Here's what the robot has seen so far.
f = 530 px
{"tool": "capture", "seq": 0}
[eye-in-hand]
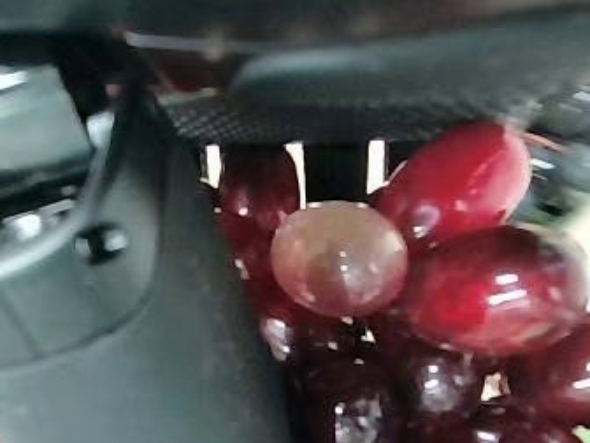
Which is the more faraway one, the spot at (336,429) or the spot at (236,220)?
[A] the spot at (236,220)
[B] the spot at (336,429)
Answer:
A
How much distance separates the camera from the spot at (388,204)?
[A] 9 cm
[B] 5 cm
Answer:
A
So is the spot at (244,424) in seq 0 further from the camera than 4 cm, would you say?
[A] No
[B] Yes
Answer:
B
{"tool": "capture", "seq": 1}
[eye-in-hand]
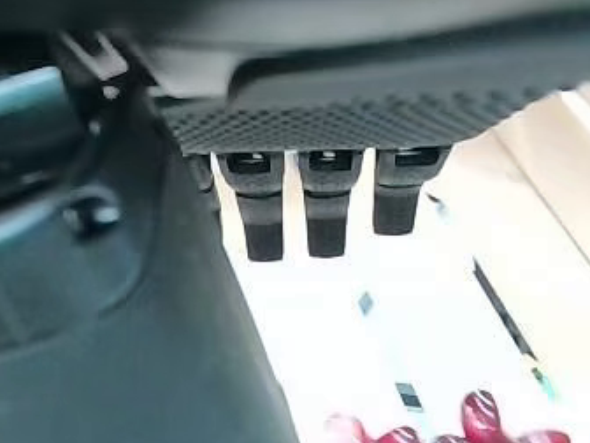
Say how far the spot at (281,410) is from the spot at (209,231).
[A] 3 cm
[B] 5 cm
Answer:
A
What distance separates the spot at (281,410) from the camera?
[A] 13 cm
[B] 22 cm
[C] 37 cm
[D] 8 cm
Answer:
D
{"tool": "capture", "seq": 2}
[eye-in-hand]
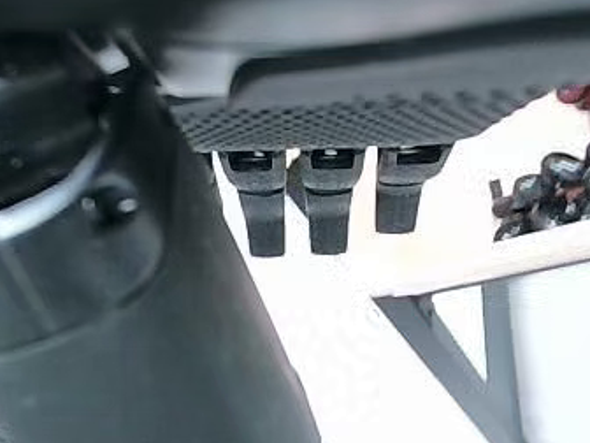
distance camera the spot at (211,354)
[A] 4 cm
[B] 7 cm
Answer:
B
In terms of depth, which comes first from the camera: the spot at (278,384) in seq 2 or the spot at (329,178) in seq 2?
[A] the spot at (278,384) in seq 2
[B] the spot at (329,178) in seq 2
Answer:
A
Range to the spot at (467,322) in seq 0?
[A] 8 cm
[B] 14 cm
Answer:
A
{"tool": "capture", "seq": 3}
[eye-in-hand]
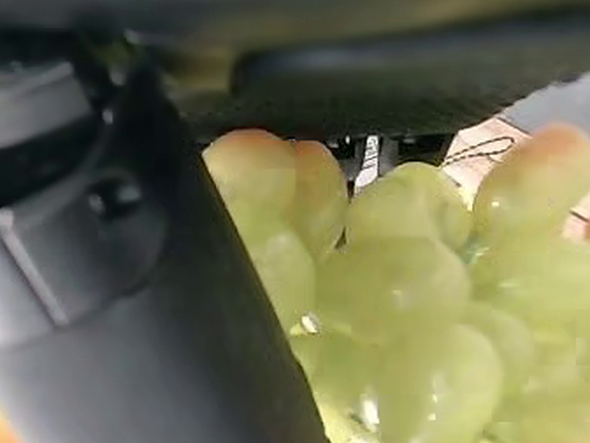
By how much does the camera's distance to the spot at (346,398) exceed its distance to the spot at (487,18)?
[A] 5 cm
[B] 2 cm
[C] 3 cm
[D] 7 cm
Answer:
C
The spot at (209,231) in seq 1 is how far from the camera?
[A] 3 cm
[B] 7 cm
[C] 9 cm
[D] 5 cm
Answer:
B
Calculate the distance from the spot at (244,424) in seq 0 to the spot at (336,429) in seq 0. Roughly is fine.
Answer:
2 cm
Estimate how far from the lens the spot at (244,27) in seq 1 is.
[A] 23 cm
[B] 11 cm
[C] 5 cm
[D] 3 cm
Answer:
C
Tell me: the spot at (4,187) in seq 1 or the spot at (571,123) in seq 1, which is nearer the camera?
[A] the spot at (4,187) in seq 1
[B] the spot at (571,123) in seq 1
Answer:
A
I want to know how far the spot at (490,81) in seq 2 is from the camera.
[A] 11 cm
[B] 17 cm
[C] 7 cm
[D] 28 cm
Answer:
C
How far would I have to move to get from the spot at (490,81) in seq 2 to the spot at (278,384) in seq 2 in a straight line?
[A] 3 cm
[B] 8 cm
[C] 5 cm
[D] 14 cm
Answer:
C
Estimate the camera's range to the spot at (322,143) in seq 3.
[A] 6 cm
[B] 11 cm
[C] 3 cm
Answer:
B
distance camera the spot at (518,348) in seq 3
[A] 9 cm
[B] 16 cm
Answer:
A
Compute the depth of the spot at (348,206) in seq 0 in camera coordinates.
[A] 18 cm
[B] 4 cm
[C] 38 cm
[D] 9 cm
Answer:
D
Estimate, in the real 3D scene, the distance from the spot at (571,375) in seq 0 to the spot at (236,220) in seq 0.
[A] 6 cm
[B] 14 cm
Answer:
A
